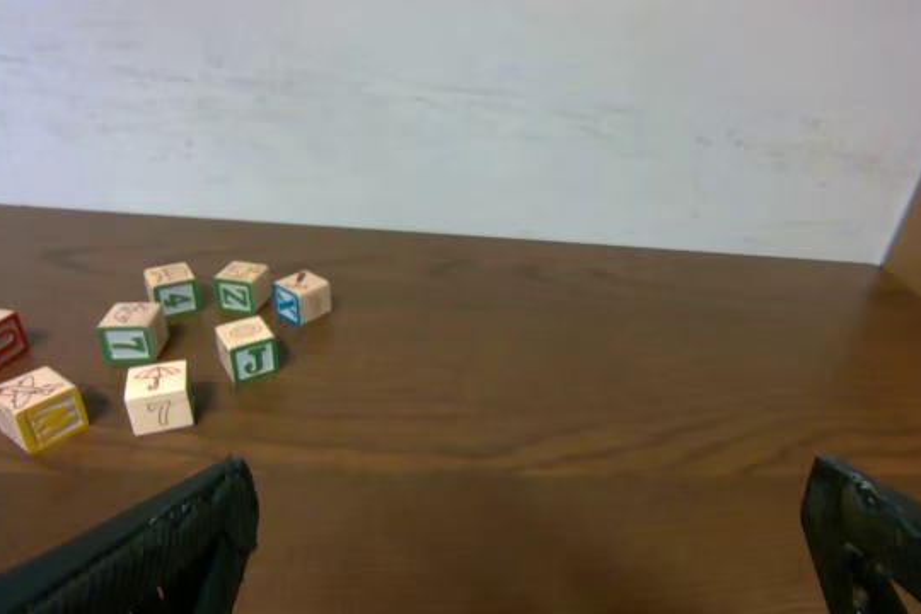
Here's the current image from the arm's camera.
Counting only the direction the gripper points, the football block near column 7, row 338 is ahead of the jaw tips by 23.4 centimeters.
Distance from the claw tips to the bee block near column 246, row 340 is estimated at 31.5 centimeters.
Compared with the fingertips, the ball block near column 38, row 408 sits off to the side by 25.5 centimeters left.
Projected onto the approach axis, the distance from the fingertips to the ball block near column 38, row 408 comes to 16.6 centimeters.
From the hand's current position, the football block near column 7, row 338 is to the left.
